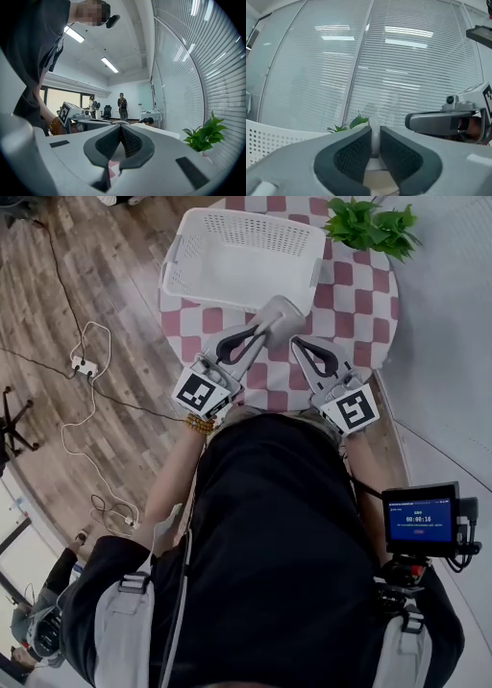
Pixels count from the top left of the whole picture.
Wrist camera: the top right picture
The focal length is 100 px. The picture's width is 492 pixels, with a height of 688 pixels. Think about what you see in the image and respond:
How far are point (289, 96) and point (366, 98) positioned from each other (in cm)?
69.8

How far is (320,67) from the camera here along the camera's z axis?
29.83 inches

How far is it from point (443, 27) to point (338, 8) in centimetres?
111.4

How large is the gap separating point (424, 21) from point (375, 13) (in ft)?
1.53

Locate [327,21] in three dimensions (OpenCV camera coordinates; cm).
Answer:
(-45.5, -76.5, 80.9)

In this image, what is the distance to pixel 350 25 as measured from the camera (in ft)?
2.46

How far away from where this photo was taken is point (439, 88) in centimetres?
60.2

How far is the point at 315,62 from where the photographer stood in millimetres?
772

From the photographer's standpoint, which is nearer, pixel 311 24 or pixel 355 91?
pixel 355 91

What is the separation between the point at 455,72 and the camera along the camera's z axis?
0.58 meters

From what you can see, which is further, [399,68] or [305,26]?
[305,26]

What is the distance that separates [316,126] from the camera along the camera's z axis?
28.51 inches

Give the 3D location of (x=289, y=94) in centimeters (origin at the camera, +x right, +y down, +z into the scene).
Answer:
(-71.3, -0.5, 79.5)

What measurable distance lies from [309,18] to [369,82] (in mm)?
1108

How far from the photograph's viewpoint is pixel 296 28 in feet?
2.90

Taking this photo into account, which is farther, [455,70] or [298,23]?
[298,23]

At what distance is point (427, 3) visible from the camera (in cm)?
64.9
